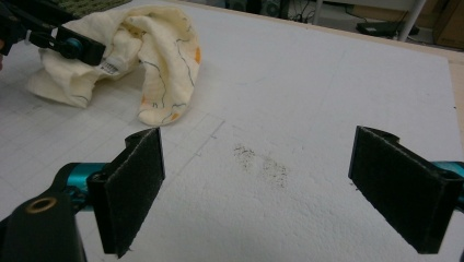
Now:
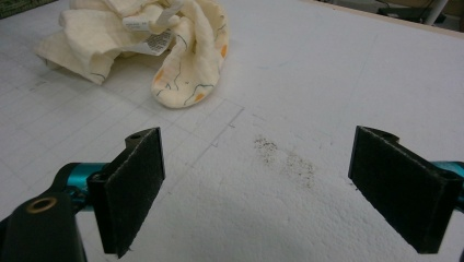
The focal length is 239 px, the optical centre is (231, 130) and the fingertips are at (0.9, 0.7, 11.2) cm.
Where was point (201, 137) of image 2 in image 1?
[187, 148]
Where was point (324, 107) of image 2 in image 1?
[296, 116]
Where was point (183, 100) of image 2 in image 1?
[160, 119]
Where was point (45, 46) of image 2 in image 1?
[32, 83]
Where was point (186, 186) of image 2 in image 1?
[173, 191]
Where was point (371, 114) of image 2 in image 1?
[338, 120]
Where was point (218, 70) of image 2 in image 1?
[193, 88]
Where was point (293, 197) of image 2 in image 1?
[269, 196]
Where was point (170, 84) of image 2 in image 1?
[157, 102]
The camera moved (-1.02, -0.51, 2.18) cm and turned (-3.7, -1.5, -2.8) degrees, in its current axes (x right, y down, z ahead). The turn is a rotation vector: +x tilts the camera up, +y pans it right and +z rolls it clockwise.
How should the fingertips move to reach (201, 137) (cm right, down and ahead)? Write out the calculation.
In image 1: (187, 148)
Lens distortion: small
With the camera's turn undone = (187, 148) rotated by (3.7, 1.5, 2.8) degrees = (193, 130)
Parallax in x = 193 - 201 = -8 px, too small to triangulate
Depth by eye: about 18.5 cm
Right of the camera = (x - centre x) * depth / focal length = (201 - 231) * 18.5 / 239 = -2.3 cm
Down from the camera = (y - centre y) * depth / focal length = (137 - 130) * 18.5 / 239 = 0.5 cm
From the fingertips = (right, down, depth) - fingertips = (-2.3, 0.5, 18.5) - (0.9, 0.7, 11.2) = (-3.2, -0.2, 7.3) cm
Between the fingers? no
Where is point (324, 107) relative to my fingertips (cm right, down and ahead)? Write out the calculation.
In image 1: (296, 116)
Lens distortion: small
With the camera's turn undone = (296, 116) rotated by (3.7, 1.5, 2.8) degrees = (304, 104)
Parallax in x = 304 - 324 = -20 px
Pixels from centre = 304 - 231 = 73 px
Depth = (focal length * move right - pixels from centre * move ahead) / parallax = (239 * (-1.02) - 73 * 2.18) / (-20) = (-243.78 - 159.14) / (-20) = -402.92 / (-20) = 20.1 cm
Right of the camera = (x - centre x) * depth / focal length = (324 - 231) * 20.1 / 239 = 7.8 cm
Down from the camera = (y - centre y) * depth / focal length = (107 - 130) * 20.1 / 239 = -1.9 cm
From the fingertips = (right, down, depth) - fingertips = (7.8, -1.9, 20.1) - (0.9, 0.7, 11.2) = (6.9, -2.6, 8.9) cm
Between the fingers? no
